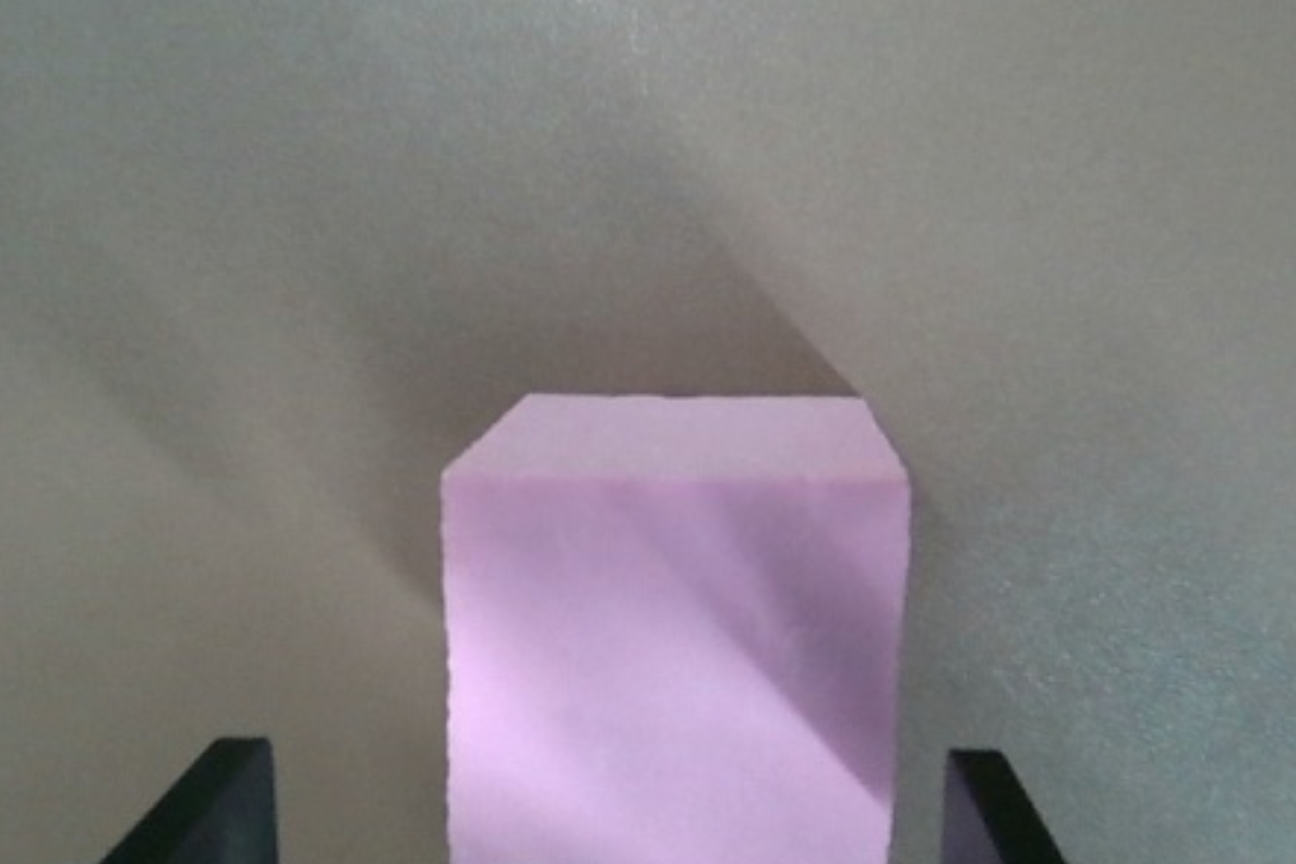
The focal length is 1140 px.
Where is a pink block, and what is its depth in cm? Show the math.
Location: (677, 571)
Edge pixels: (452, 638), (899, 642)
Apparent size = sqrt((899 - 452)^2 + (642 - 638)^2) = 447 px
Physical size: about 6.0 cm
Distance = focal length * physical size / apparent size = 1140 * 6.0 / 447 = 15.3 cm
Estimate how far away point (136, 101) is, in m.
0.20
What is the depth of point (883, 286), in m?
0.20
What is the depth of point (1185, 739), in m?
0.22
